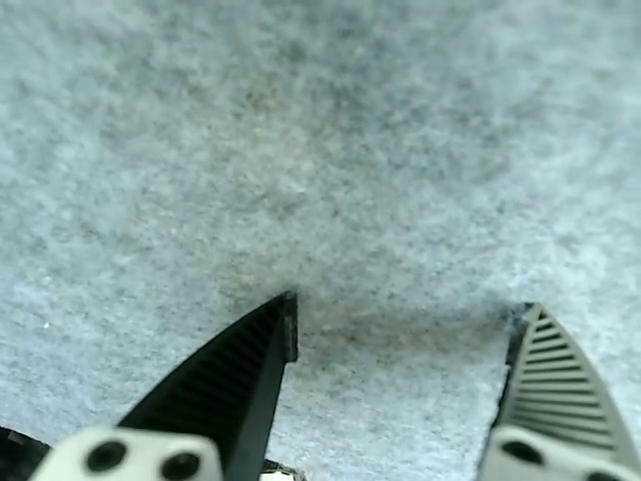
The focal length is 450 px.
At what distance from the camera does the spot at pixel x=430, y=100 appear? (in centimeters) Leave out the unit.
7.1
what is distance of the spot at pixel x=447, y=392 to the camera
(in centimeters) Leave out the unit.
14.8
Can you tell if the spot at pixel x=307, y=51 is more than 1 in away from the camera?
Yes.
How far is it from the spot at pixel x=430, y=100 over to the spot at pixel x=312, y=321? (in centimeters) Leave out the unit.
7.4
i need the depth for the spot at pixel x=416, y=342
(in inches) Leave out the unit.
5.0
